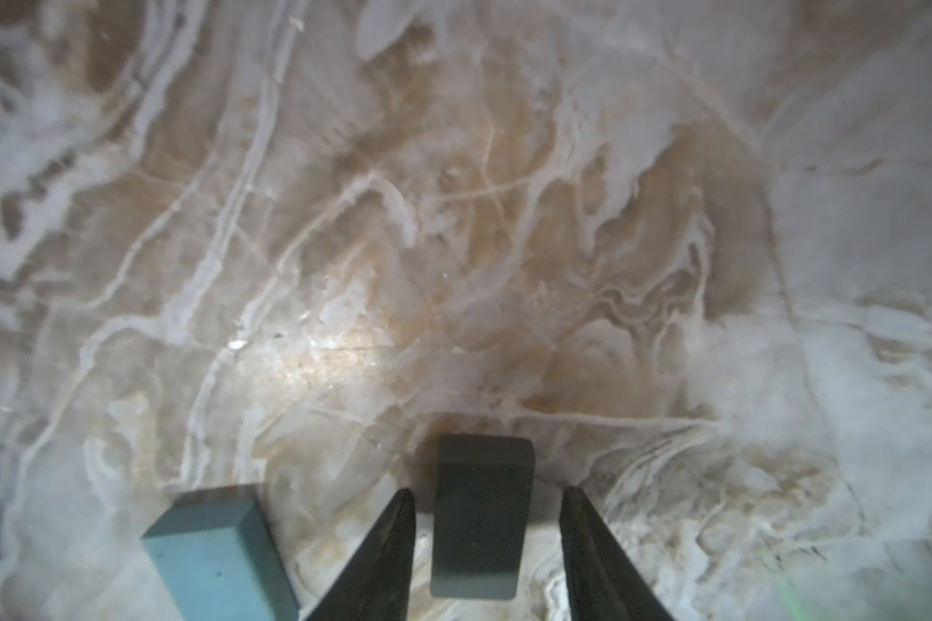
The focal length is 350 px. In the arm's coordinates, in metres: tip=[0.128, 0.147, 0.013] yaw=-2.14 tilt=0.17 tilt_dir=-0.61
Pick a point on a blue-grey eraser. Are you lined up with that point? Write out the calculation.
Blue-grey eraser: pixel (208, 542)
Where the gripper would land: (492, 508)
Error right in the picture ≈ -0.072 m
Error up in the picture ≈ -0.004 m
Picture right, in the arm's axes = (cos(yaw), sin(yaw)) = (cos(-2.14), sin(-2.14)) = (-0.539, -0.842)
Picture up, in the arm's axes = (-sin(yaw), cos(yaw)) = (0.842, -0.539)
Move = error right × picture right + error up × picture up = -0.072 × (-0.539, -0.842) + (-0.004) × (0.842, -0.539) = (0.035, 0.063) m
Target = tip + move = (0.128, 0.147) + (0.035, 0.063) = (0.163, 0.210) m
Length of the move = √(0.035² + 0.063²) = 0.072 m
Lined up (within 0.02 m)? 0.072 ≥ 0.02, so no
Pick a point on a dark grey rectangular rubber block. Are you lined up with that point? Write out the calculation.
Dark grey rectangular rubber block: pixel (484, 464)
Where the gripper would land: (492, 508)
Error right in the picture ≈ -0.002 m
Error up in the picture ≈ 0.016 m
Picture right, in the arm's axes = (cos(yaw), sin(yaw)) = (cos(-2.14), sin(-2.14)) = (-0.539, -0.842)
Picture up, in the arm's axes = (-sin(yaw), cos(yaw)) = (0.842, -0.539)
Move = error right × picture right + error up × picture up = -0.002 × (-0.539, -0.842) + 0.016 × (0.842, -0.539) = (0.015, -0.007) m
Target = tip + move = (0.128, 0.147) + (0.015, -0.007) = (0.143, 0.140) m
Length of the move = √(0.015² + (-0.007)²) = 0.017 m
Lined up (within 0.02 m)? 0.017 < 0.02, so yes
